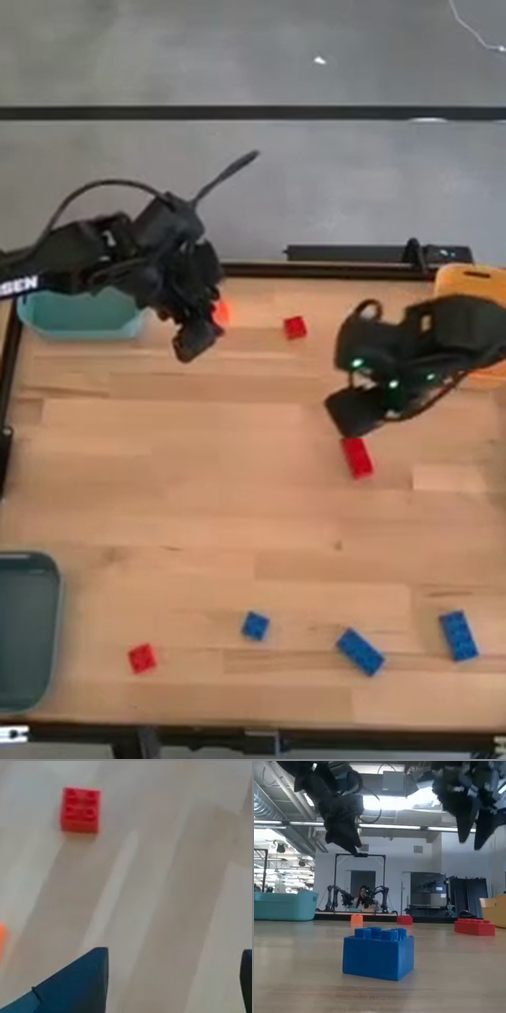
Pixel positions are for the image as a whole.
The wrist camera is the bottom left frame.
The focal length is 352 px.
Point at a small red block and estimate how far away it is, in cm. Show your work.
Pixel: (80, 811)
Edge pixels: (78, 833), (81, 788)
Size in pixels = sqrt((81 - 78)^2 + (833 - 788)^2) = 45 px
Actual size ≈ 3.7 cm
Distance = focal length * actual size / size in pixels = 352 * 3.7 / 45 = 28.9 cm
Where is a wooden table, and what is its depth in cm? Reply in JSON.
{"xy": [228, 878], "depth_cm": 31.9}
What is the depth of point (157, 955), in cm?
29.1
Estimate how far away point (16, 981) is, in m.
0.271
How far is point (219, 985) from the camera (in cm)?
29.2
